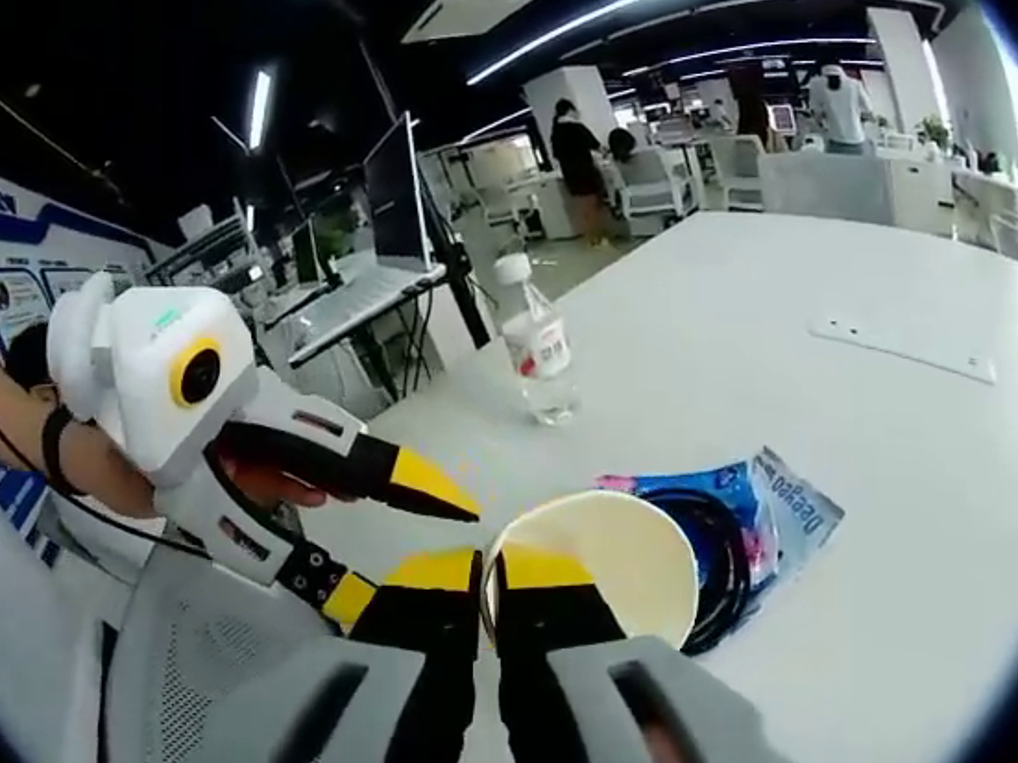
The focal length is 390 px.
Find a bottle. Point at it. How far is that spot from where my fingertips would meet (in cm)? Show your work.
Where the fingertips would meet: pixel (508, 530), depth ≈ 12.8 cm
Bottle: pixel (534, 327), depth ≈ 34.5 cm
Forward = object depth − fingertip depth = 34.5 − 12.8 = 21.7 cm
Right of the fingertips ≈ 4.1 cm
Down from the fingertips ≈ -9.5 cm
Distance = √(forward² + right² + down²) = √(21.7² + 4.1² + (-9.5)²) = 24.0 cm
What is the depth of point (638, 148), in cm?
222.8
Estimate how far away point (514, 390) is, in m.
0.490
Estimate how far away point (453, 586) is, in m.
0.075
